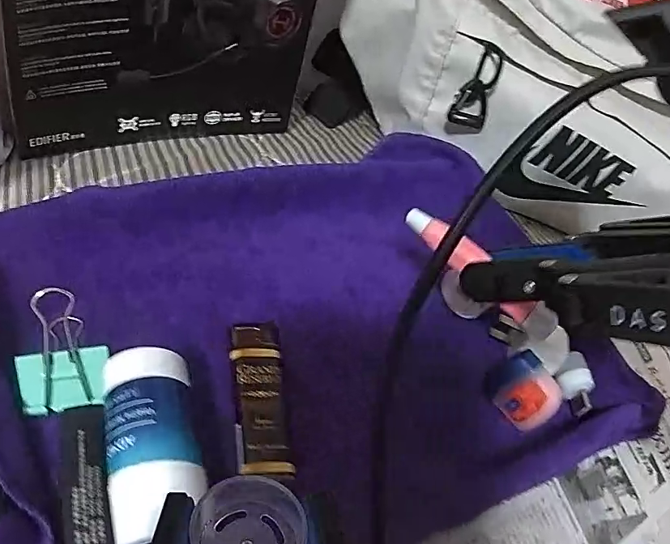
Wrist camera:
How far does the camera sit from point x=357, y=222? Answer in cm. Answer in JSON.
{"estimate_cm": 31.9}

If I'm looking through this camera, how far away is point x=625, y=192? Answer in cm. Answer in JSON.
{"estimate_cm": 37.1}

how far is it point x=135, y=526 to point x=638, y=228
Answer in cm. Answer in JSON.
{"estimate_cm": 24.5}

For my depth test, please say which of point x=170, y=343 and point x=135, y=526 is the farther object. Answer in JSON.
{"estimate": "point x=170, y=343"}

Let me know the depth of point x=638, y=228. Answer in cm. Answer in JSON.
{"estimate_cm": 20.6}

